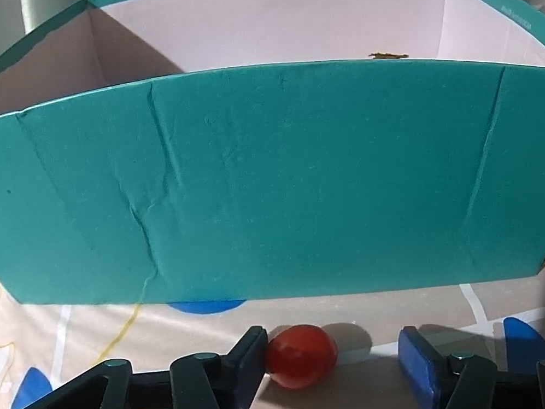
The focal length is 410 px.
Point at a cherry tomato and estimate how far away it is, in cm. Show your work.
Pixel: (301, 355)
Opposite edges: (271, 375), (329, 337)
Apparent size = √((329 − 271)² + (375 − 337)²) = 69 px
Real size ≈ 2.5 cm
Distance from the camera = focal length × real size / apparent size = 410 × 2.5 / 69 = 14.9 cm
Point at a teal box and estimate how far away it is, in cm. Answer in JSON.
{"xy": [219, 133], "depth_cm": 11.5}
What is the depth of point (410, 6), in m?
0.270
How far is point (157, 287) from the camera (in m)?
0.170
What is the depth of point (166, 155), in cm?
11.9
